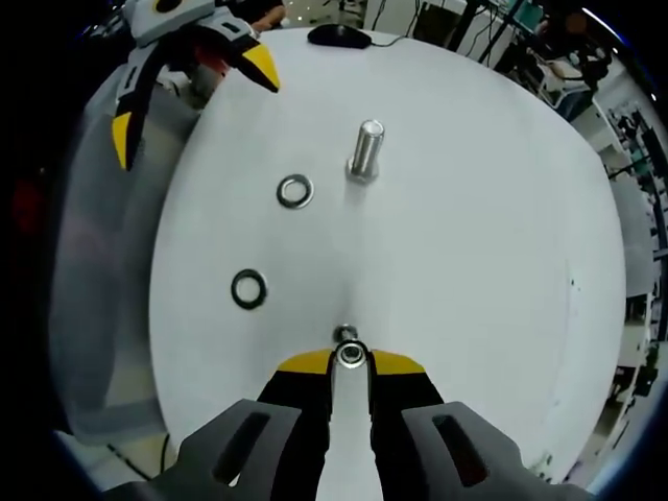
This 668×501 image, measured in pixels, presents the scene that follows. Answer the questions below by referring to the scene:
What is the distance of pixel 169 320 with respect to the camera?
0.17 metres

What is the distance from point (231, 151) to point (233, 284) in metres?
0.14

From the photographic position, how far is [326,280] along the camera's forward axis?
0.613ft

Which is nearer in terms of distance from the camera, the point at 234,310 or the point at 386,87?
the point at 234,310

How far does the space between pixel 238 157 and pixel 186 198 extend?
0.241 ft

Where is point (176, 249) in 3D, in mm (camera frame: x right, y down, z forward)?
(-170, -5, 182)

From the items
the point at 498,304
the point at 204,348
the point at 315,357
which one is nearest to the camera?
the point at 315,357

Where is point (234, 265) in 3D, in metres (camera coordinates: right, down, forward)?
(-0.098, 0.010, 0.184)

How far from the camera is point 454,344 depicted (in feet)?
0.60

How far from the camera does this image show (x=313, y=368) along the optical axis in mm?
83

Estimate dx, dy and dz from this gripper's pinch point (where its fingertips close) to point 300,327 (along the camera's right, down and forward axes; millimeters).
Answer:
(-40, 0, 53)

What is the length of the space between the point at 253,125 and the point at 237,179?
7.3 centimetres

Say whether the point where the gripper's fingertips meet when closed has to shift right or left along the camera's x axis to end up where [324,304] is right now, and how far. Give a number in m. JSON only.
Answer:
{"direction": "left", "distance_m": 0.019}

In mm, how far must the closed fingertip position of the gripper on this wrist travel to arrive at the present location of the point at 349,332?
50

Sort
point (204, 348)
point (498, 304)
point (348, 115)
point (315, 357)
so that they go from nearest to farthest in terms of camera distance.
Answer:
point (315, 357)
point (204, 348)
point (498, 304)
point (348, 115)

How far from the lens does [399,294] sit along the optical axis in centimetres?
18.8

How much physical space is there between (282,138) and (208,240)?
0.13 meters

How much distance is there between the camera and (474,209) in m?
0.21

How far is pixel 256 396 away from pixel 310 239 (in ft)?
0.51

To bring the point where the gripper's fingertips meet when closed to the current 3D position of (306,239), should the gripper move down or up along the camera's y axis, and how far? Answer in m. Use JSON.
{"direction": "up", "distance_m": 0.075}

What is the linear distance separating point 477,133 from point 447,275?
20.9cm

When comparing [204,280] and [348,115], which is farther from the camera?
[348,115]

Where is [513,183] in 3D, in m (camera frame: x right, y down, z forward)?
(0.229, -0.096, 0.221)

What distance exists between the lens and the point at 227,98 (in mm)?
217

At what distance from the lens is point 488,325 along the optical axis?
18.8cm

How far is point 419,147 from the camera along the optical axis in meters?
0.22

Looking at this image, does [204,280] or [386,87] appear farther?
[386,87]
